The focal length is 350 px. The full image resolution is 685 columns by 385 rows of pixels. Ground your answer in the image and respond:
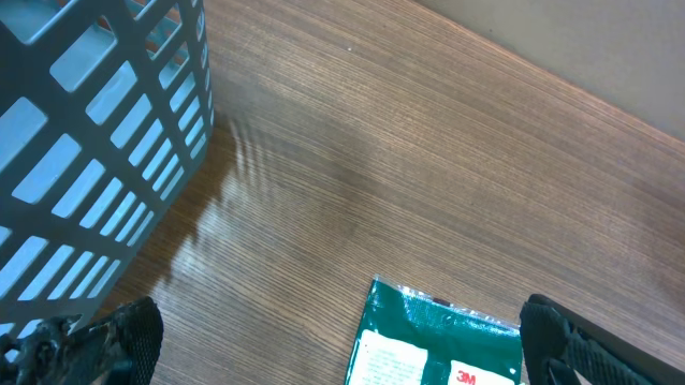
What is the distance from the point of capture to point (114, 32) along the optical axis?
5.04 inches

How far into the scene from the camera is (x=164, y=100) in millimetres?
183

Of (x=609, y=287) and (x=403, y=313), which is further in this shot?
(x=609, y=287)

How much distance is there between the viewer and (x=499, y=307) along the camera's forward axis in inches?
12.03

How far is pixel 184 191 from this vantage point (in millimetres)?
300

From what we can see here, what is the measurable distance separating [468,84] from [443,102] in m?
0.04

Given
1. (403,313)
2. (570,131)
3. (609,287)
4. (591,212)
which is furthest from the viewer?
(570,131)

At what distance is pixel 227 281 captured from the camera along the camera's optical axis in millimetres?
280

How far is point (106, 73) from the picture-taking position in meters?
0.13

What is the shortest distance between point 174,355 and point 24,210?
176mm

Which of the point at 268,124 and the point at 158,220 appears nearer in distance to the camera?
the point at 158,220

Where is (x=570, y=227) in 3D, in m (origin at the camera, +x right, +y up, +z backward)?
(0.228, -0.035, -0.345)

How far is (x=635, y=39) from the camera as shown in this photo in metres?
0.35

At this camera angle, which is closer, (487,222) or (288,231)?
(288,231)

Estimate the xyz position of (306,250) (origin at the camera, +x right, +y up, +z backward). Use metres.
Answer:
(-0.031, -0.049, -0.298)

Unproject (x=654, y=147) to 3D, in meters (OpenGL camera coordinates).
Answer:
(0.361, 0.052, -0.397)

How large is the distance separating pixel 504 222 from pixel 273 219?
0.718ft

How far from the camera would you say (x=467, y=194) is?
1.116 ft

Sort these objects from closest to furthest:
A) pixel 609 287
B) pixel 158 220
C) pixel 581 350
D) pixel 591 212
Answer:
pixel 581 350, pixel 158 220, pixel 609 287, pixel 591 212

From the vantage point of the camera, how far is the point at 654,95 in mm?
383

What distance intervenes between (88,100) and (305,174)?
203mm

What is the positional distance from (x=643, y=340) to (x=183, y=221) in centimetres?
42.5

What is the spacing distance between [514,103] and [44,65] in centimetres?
40.7
